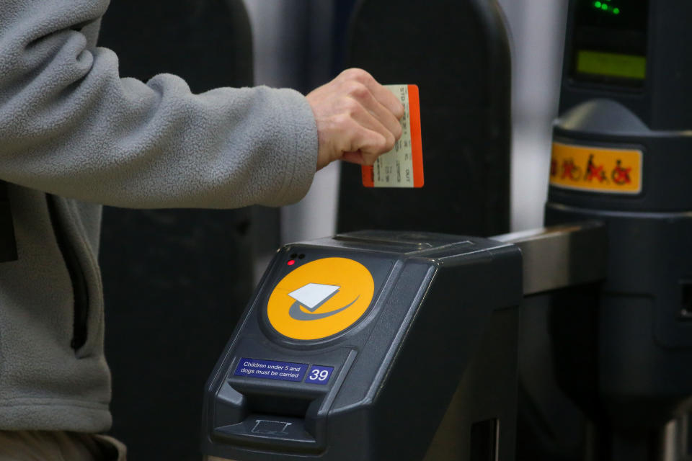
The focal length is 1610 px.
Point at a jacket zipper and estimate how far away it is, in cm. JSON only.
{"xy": [73, 274], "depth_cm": 140.0}
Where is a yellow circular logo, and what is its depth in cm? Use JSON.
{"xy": [320, 298], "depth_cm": 134.2}
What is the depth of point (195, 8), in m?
1.769
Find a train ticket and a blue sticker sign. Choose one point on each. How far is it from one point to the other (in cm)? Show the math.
Train ticket: at (404, 149), depth ≈ 138.0 cm
Blue sticker sign: at (271, 369), depth ≈ 131.2 cm
Offset in the image plane ≈ 21.3 cm
Depth offset = 138.0 − 131.2 = 6.8 cm
Distance = √(offset in the image plane² + depth offset²) = √(21.3² + 6.8²) = 22.4 cm
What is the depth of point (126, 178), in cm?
127.2
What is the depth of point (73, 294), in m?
1.399
